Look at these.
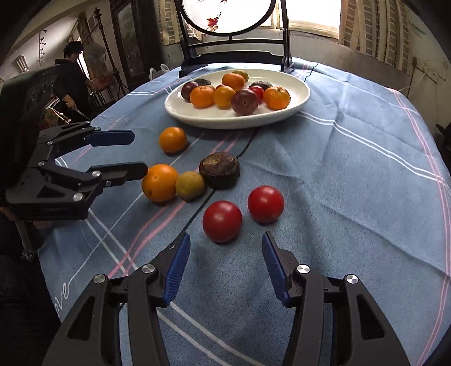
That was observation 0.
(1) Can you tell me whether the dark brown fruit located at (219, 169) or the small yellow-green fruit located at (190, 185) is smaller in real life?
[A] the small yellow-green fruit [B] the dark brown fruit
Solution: A
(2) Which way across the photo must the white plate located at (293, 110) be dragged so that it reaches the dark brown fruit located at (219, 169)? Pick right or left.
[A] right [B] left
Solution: B
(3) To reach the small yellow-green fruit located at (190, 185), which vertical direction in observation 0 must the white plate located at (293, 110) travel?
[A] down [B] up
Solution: A
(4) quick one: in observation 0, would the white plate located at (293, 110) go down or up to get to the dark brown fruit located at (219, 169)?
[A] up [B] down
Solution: B
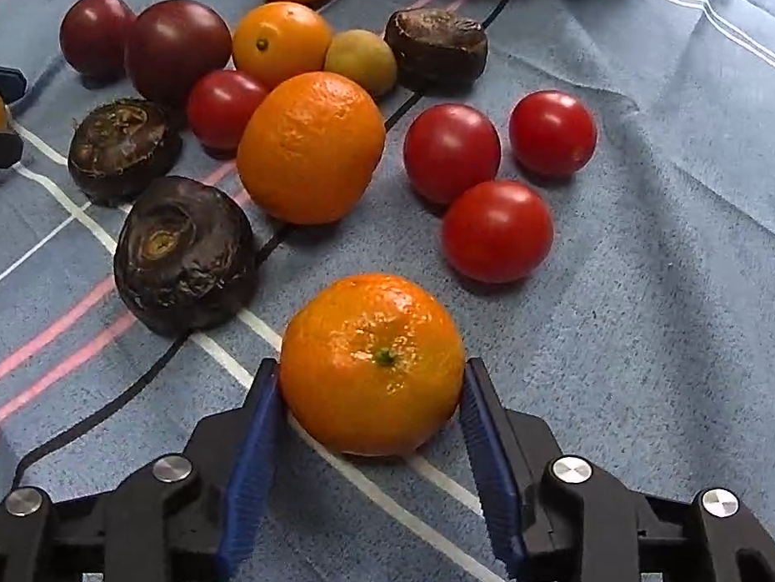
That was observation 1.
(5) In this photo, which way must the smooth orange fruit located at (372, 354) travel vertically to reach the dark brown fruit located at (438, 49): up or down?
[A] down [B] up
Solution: B
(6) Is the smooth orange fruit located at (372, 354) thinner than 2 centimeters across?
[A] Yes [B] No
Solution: B
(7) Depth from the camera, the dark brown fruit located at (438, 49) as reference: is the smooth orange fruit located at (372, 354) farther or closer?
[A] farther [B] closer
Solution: B
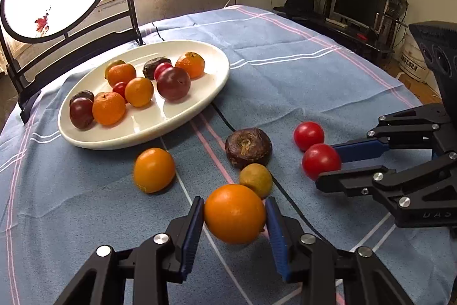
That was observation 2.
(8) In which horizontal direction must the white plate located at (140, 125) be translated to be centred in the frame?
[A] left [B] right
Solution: B
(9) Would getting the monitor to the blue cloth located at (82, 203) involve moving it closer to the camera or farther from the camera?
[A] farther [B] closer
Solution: B
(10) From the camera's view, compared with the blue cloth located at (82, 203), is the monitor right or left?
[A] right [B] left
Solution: A
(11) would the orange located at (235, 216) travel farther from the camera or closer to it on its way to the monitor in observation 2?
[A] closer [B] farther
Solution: B
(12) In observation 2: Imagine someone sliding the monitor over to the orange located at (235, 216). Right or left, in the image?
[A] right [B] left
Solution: B
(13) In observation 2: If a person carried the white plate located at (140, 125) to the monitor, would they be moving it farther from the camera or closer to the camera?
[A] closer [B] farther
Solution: B
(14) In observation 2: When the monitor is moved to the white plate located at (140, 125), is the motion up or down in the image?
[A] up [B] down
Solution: B
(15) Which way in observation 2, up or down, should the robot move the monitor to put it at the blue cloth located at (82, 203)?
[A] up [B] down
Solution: B
